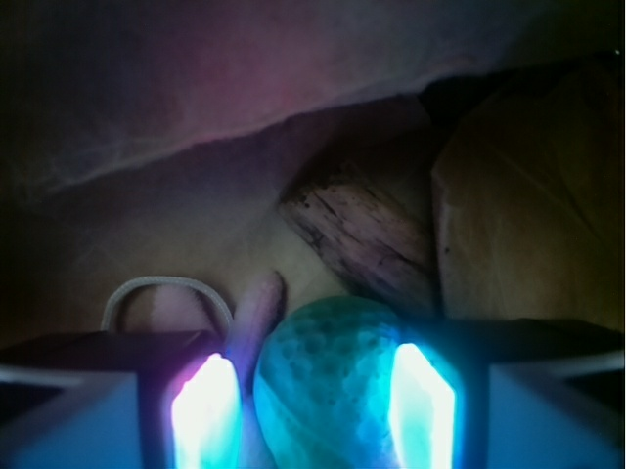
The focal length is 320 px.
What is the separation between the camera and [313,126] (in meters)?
0.078

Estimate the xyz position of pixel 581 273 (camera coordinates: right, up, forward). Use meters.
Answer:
(0.074, -0.009, 0.078)

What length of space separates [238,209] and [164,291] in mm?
25

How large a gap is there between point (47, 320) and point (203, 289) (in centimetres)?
3.4

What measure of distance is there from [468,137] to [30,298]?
10.8 cm

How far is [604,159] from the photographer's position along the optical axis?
0.073m

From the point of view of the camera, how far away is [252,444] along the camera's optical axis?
0.253 ft

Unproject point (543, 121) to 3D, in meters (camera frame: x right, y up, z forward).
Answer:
(0.062, 0.030, 0.076)

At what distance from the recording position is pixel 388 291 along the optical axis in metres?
0.077

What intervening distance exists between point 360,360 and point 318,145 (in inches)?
2.00

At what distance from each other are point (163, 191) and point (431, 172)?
0.064m

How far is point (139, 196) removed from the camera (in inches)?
2.63

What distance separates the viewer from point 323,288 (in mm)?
83

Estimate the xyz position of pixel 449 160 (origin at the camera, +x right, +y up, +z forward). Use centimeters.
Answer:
(3.8, 2.0, 8.0)

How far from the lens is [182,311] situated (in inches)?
2.94

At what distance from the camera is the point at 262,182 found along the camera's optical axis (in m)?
0.077

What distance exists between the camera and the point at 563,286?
7.7 centimetres

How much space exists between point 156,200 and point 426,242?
2.45 inches
